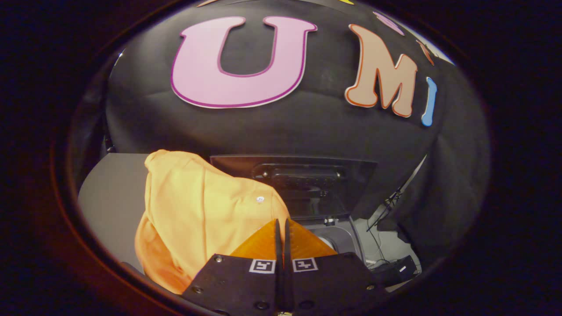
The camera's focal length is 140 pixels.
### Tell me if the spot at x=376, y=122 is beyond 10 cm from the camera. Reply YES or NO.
YES

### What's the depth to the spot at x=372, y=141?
31.1 cm

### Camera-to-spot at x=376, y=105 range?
25.2 cm

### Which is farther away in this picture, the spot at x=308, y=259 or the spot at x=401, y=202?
the spot at x=401, y=202

